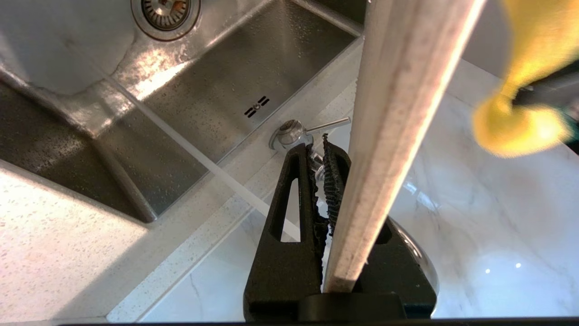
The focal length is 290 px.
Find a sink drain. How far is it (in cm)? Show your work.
Pixel: (165, 17)
Opposite edges: (135, 20), (196, 20)
Apparent span = 196 - 135 = 61 px
Actual span ≈ 10.1 cm
Distance = focal length · actual span / apparent span = 290 · 10.1 / 61 = 48.0 cm
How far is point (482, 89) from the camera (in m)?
0.609
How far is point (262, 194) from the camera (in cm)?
54.0
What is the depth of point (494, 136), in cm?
13.9
